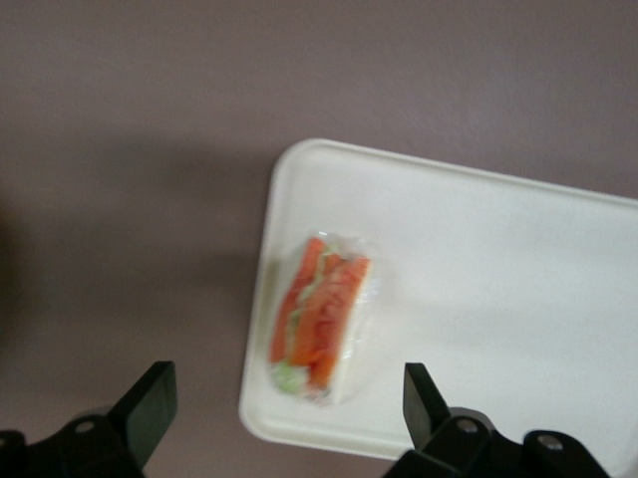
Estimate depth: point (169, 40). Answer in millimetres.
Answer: 270
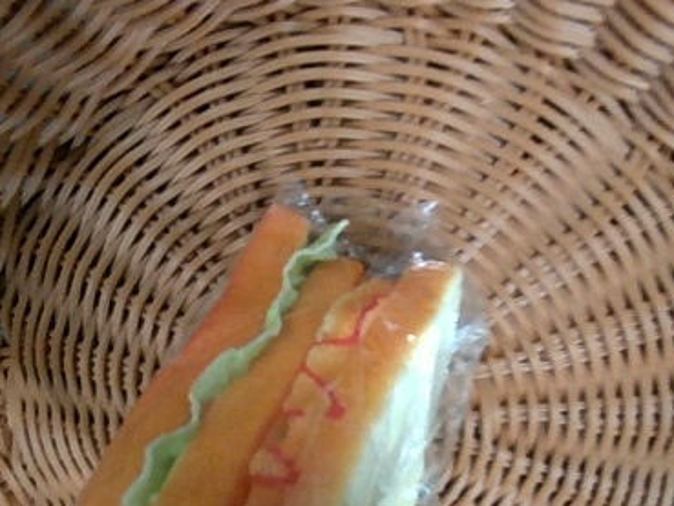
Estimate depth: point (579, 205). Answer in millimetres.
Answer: 189
